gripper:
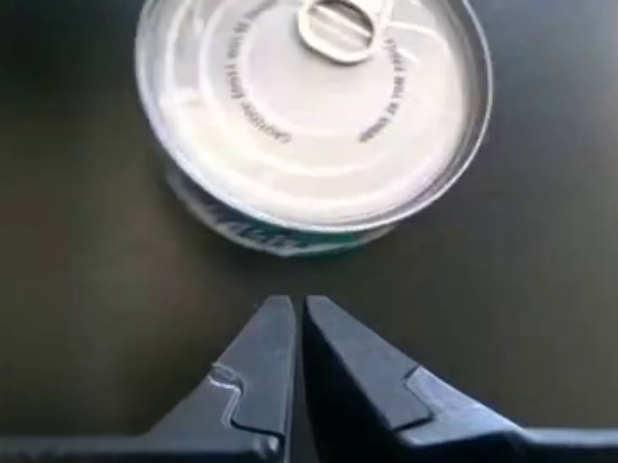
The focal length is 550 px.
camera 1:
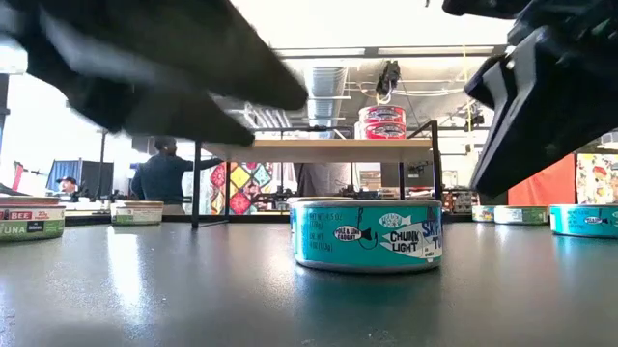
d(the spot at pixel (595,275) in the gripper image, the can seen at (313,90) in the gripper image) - 11.0 centimeters.
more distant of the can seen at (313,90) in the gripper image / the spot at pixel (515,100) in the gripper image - The spot at pixel (515,100) in the gripper image.
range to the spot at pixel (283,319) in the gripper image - 9.2 centimeters.
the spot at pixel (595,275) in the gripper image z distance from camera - 17.6 centimeters.
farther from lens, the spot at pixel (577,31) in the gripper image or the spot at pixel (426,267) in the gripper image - The spot at pixel (577,31) in the gripper image.
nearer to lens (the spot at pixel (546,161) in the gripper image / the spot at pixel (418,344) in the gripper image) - The spot at pixel (418,344) in the gripper image.
